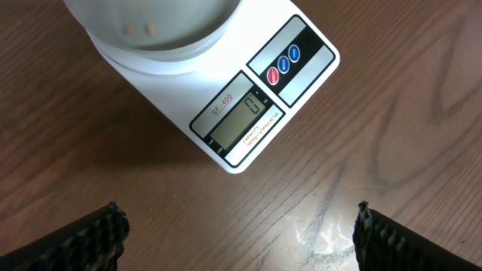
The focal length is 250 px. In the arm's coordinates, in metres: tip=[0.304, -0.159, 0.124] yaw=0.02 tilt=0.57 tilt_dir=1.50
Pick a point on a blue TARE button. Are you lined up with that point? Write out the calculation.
Blue TARE button: at (294, 51)
Spot straight below the gripper: (234, 188)
Error right in the image ≈ 0.052 m
Error up in the image ≈ 0.124 m
Image right, in the arm's axes = (cos(yaw), sin(yaw)) = (cos(0.02), sin(0.02)) = (1.000, 0.020)
Image up, in the arm's axes = (-sin(yaw), cos(yaw)) = (-0.020, 1.000)
Move = error right × image right + error up × image up = 0.052 × (1.000, 0.020) + 0.124 × (-0.020, 1.000) = (0.050, 0.125) m
New position = tip + move = (0.304, -0.159) + (0.050, 0.125) = (0.354, -0.034) m
Distance to move = √(0.050² + 0.125²) = 0.135 m
Lined up (within 0.02 m)? 0.135 ≥ 0.02, so no
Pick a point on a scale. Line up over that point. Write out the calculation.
Scale: at (235, 83)
Spot straight below the gripper: (234, 188)
Error right in the image ≈ 0.000 m
Error up in the image ≈ 0.092 m
Image right, in the arm's axes = (cos(yaw), sin(yaw)) = (cos(0.02), sin(0.02)) = (1.000, 0.020)
Image up, in the arm's axes = (-sin(yaw), cos(yaw)) = (-0.020, 1.000)
Move = error right × image right + error up × image up = 0.000 × (1.000, 0.020) + 0.092 × (-0.020, 1.000) = (-0.002, 0.092) m
New position = tip + move = (0.304, -0.159) + (-0.002, 0.092) = (0.302, -0.067) m
Distance to move = √((-0.002)² + 0.092²) = 0.092 m
Lined up before the move (within 0.02 m)? 0.092 ≥ 0.02, so no
